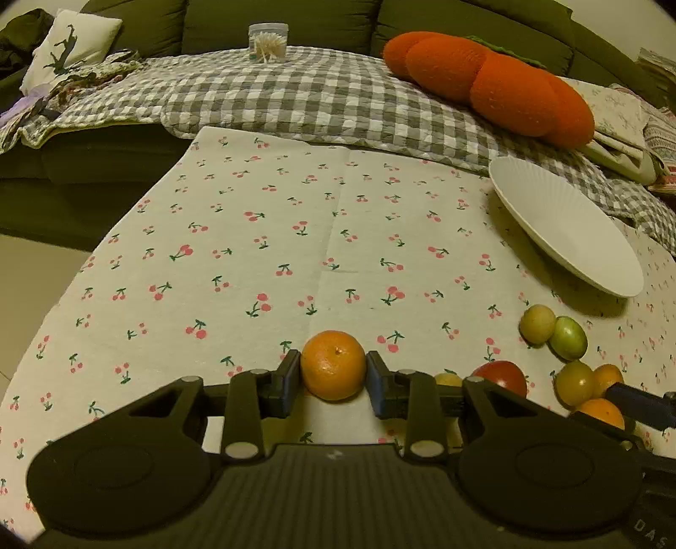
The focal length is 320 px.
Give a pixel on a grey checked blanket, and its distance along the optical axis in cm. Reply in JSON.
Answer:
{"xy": [295, 93], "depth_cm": 33.1}

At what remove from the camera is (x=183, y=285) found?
0.625 ft

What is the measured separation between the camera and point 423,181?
317 millimetres

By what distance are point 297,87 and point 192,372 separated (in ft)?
1.12

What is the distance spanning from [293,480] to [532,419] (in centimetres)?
6.0

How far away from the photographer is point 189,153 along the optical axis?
1.005 ft

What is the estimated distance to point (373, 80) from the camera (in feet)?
1.20

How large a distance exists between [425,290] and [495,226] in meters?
0.12

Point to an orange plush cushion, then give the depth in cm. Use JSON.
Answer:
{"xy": [490, 80], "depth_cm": 29.0}

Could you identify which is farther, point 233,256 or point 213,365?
point 233,256

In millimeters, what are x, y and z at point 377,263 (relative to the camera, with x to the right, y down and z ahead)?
(31, -15, 225)

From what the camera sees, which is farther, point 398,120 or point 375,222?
point 398,120

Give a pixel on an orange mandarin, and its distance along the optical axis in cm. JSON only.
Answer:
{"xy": [333, 365], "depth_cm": 13.7}

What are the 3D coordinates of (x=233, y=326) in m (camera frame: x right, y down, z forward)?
(-0.059, 0.025, 0.176)

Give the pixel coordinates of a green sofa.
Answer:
[275, 21]

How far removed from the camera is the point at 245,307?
18.6cm

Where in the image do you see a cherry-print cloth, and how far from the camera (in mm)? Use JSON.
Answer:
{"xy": [295, 236], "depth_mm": 233}

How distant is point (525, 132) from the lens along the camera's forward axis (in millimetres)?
320

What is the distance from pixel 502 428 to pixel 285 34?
61.4 centimetres

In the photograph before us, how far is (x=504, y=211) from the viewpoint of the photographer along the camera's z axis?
29.0 cm

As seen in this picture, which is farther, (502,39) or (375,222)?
(502,39)

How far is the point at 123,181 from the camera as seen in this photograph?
1.329ft
